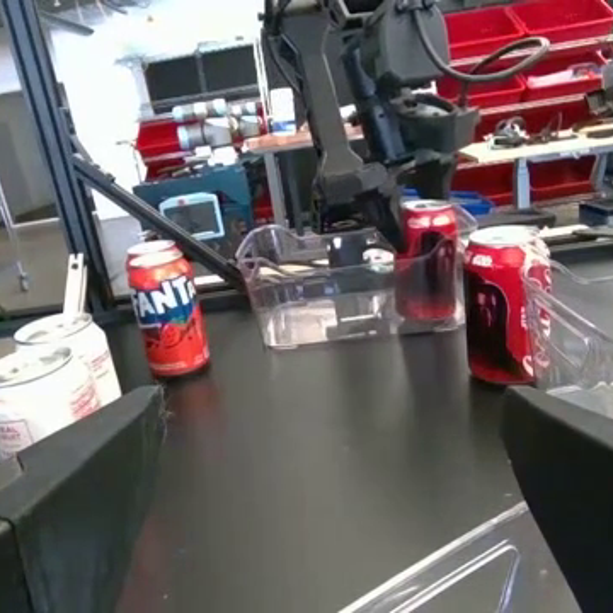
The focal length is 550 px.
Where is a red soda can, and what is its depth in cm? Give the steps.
Location: (426, 295)
Edge pixels: (426, 200), (426, 319)
Span in pixels = 319 - 200 = 119 px
Real span ~ 12.0 cm
Depth = focal length * real span / span in pixels = 550 * 12.0 / 119 = 55.5 cm
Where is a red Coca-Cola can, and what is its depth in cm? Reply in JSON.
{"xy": [506, 254], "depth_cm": 43.6}
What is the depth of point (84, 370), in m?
0.34
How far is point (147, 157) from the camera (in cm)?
306.0
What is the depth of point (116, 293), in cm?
82.5
